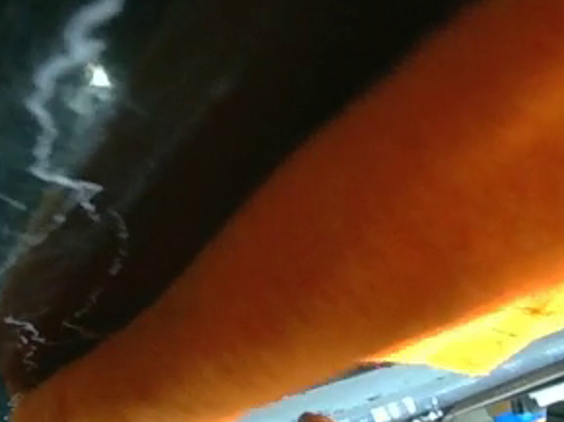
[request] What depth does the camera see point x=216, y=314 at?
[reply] About 0.069 meters.
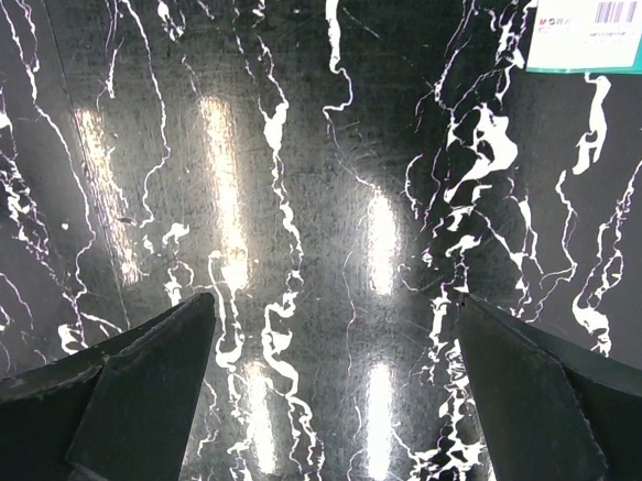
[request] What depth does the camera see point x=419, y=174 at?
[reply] About 0.256 meters.
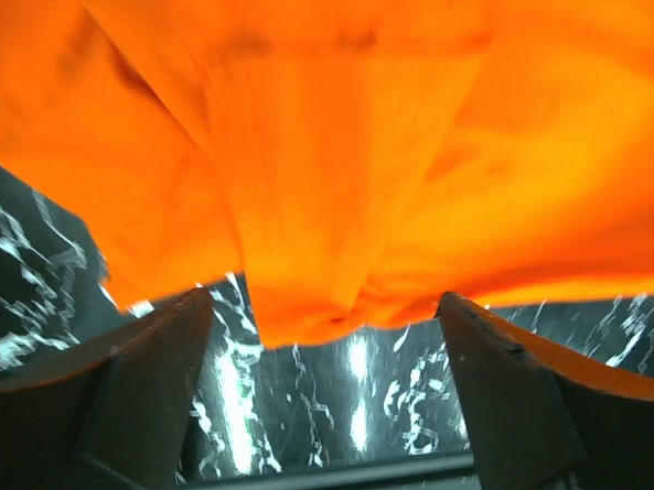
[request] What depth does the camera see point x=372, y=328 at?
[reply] About 0.290 meters.
